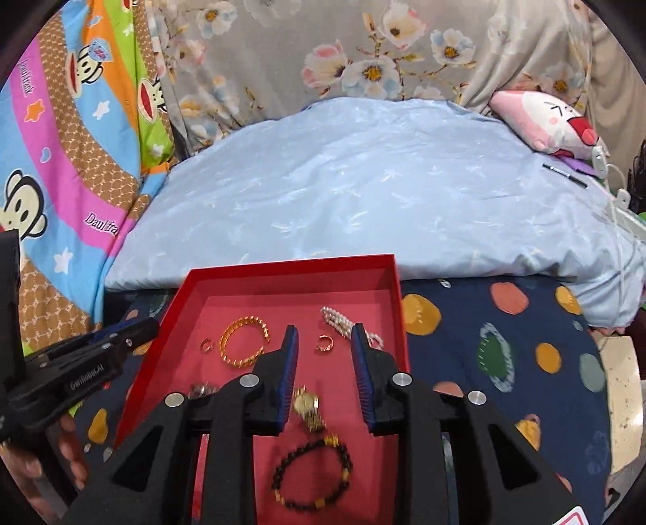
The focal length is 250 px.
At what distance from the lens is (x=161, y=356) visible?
0.701 ft

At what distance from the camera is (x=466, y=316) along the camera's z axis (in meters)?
0.22

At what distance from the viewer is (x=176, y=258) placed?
0.33m

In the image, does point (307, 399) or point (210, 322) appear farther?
point (210, 322)

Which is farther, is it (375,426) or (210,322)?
(210,322)

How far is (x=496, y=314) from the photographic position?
21.1cm

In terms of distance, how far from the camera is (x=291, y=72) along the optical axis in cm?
69.7

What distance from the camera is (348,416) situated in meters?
0.18

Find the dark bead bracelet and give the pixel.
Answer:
(313,473)

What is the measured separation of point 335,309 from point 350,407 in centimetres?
10.4

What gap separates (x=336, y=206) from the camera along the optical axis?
342 mm

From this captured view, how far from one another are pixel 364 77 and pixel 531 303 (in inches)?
35.13

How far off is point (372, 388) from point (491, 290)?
0.745 ft

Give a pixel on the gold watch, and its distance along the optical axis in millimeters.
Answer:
(306,404), 178 millimeters

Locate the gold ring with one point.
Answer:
[325, 343]

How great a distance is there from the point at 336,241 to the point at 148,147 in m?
0.82

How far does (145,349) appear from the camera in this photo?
0.26 metres

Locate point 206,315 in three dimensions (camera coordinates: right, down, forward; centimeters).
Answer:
(-14.7, 5.4, 28.4)

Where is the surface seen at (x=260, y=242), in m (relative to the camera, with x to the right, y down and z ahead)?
(-0.082, -0.037, 0.312)

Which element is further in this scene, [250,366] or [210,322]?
[210,322]
